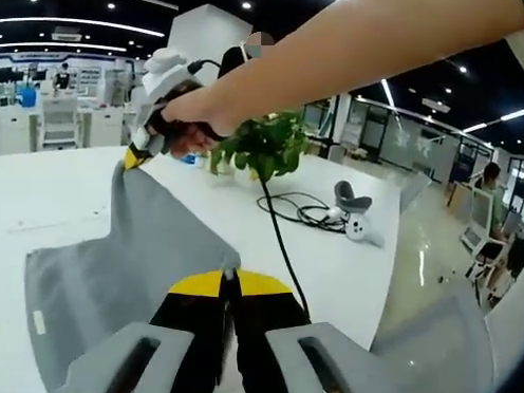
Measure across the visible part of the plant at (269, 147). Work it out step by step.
Actual size ≈ 35.9 cm
Edge pixels: (210, 161), (306, 139)
Size in the image = √((306 − 210)² + (161 − 139)²) = 98 px
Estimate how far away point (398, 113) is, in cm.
497.3
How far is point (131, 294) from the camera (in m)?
0.270
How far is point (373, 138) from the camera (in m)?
5.592
